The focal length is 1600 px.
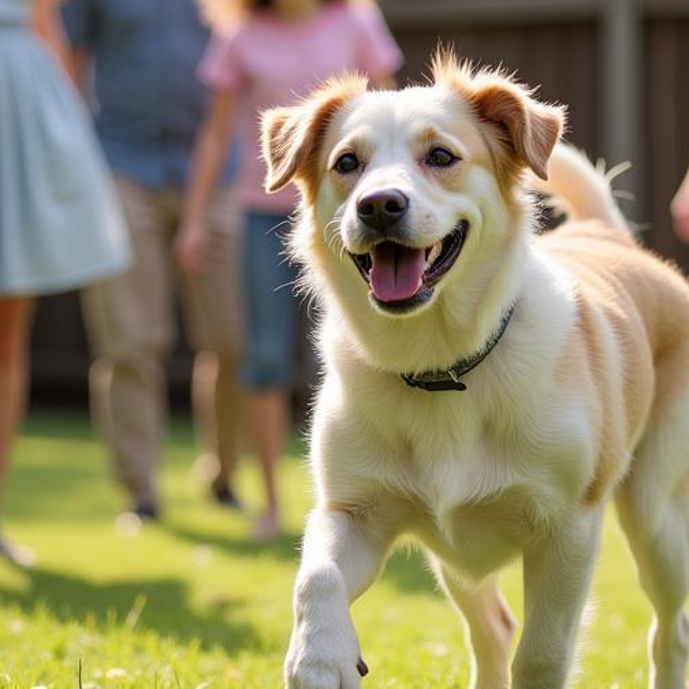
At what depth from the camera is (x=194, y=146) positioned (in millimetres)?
7092

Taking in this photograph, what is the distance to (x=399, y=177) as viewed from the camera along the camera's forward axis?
10.4ft

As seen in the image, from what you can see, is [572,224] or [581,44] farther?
[581,44]

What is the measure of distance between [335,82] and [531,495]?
3.66 feet

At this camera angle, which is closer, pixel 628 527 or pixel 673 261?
pixel 628 527

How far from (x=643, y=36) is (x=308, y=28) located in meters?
3.91

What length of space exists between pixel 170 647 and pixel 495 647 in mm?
926

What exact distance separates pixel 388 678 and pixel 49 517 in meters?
3.58

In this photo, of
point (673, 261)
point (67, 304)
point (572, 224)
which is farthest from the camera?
point (67, 304)

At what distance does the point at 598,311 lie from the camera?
345 centimetres

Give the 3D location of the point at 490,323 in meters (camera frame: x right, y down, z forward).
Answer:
(0.29, -0.04, 3.21)

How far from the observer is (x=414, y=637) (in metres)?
4.58

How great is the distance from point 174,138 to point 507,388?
417 cm

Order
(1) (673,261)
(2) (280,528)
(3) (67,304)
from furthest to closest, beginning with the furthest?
(3) (67,304)
(1) (673,261)
(2) (280,528)

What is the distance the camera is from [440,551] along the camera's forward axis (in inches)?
130

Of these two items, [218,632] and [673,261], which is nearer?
[218,632]

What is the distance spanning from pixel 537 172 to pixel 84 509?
175 inches

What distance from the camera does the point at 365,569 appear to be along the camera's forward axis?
317 centimetres

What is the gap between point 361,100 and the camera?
347 cm

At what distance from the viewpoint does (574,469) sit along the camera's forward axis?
3144mm

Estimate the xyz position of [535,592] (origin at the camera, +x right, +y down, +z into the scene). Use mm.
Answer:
(381, 495, 3188)

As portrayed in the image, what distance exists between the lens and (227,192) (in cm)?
696

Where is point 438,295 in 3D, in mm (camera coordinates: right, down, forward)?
(186, -96, 3164)
